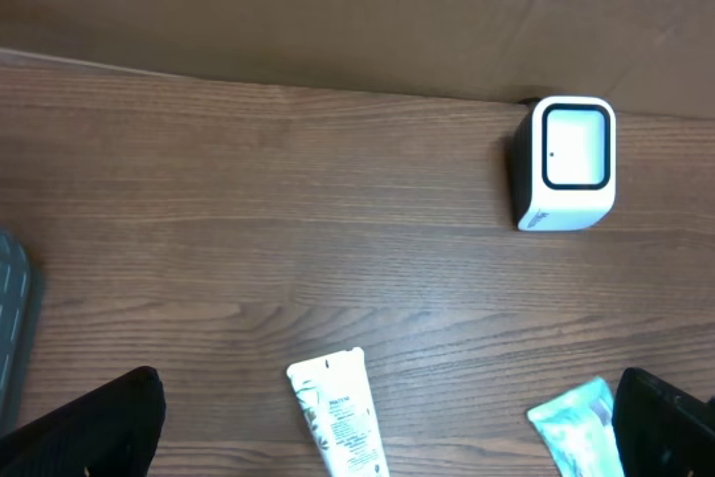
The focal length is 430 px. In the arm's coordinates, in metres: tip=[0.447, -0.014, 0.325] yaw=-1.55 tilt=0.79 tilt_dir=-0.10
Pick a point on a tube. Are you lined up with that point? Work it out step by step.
Tube: pixel (329, 378)
Going straight down, the gripper lands at: (337, 387)
Offset right in the image ≈ -0.008 m
Offset up in the image ≈ 0.007 m
Image right, in the arm's axes = (cos(yaw), sin(yaw)) = (cos(-1.55), sin(-1.55)) = (0.021, -1.000)
Image up, in the arm's axes = (-sin(yaw), cos(yaw)) = (1.000, 0.021)
Move = offset right × image right + offset up × image up = -0.008 × (0.021, -1.000) + 0.007 × (1.000, 0.021) = (0.007, 0.008) m
Goal = tip + move = (0.447, -0.014) + (0.007, 0.008) = (0.454, -0.006) m
Distance to move = √(0.007² + 0.008²) = 0.011 m
Lined up (within 0.02 m)? 0.011 < 0.02, so yes
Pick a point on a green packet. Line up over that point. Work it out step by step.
Green packet: pixel (572, 419)
Going straight down, the gripper lands at: (337, 387)
Offset right in the image ≈ 0.230 m
Offset up in the image ≈ -0.029 m
Image right, in the arm's axes = (cos(yaw), sin(yaw)) = (cos(-1.55), sin(-1.55)) = (0.021, -1.000)
Image up, in the arm's axes = (-sin(yaw), cos(yaw)) = (1.000, 0.021)
Move = offset right × image right + offset up × image up = 0.230 × (0.021, -1.000) + (-0.029) × (1.000, 0.021) = (-0.024, -0.231) m
Goal = tip + move = (0.447, -0.014) + (-0.024, -0.231) = (0.423, -0.245) m
Distance to move = √((-0.024)² + (-0.231)²) = 0.232 m
Lined up before the move (within 0.02 m)? 0.232 ≥ 0.02, so no
